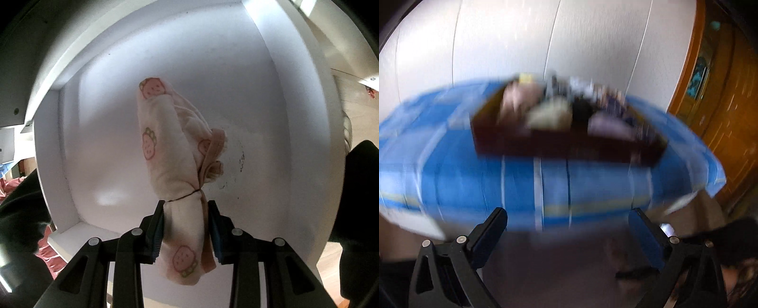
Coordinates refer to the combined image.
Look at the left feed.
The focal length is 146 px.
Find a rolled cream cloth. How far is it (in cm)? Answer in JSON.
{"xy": [163, 142], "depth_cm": 8.4}
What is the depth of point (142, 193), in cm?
16.9
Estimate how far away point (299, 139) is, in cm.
10.2
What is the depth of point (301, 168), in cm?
10.5
